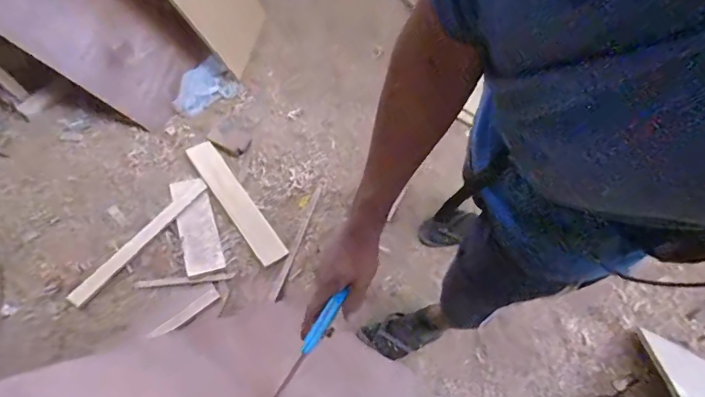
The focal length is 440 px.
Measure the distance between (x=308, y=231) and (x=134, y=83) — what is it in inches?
30.21

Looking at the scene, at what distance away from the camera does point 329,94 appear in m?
1.701

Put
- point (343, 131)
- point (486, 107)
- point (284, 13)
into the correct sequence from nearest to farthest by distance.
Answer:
1. point (486, 107)
2. point (343, 131)
3. point (284, 13)

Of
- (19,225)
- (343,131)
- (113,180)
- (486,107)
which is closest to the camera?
(486,107)

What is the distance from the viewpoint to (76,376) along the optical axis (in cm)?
110.1

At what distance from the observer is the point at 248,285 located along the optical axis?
1338mm

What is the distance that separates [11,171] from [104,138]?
276 millimetres

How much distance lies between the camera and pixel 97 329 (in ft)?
3.922

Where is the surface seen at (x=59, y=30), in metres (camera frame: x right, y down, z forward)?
(-0.862, -0.494, 1.303)

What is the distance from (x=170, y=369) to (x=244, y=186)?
62.0cm

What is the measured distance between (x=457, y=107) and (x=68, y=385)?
114.0cm

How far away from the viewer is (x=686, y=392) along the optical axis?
120.2 cm

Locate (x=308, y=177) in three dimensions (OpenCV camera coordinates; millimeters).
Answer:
(-153, -74, 1528)

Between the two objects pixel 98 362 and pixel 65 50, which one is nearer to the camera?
pixel 98 362

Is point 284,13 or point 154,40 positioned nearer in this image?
point 154,40

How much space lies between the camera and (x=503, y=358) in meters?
1.353

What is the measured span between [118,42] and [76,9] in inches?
5.37

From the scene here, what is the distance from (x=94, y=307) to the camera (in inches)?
47.97

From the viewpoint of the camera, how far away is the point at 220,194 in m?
1.490

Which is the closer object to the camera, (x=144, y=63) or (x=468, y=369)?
(x=468, y=369)

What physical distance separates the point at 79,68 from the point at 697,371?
200.5 cm

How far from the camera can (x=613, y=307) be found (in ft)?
4.500

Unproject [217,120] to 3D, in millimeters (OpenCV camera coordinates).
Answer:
(-487, -283, 1600)
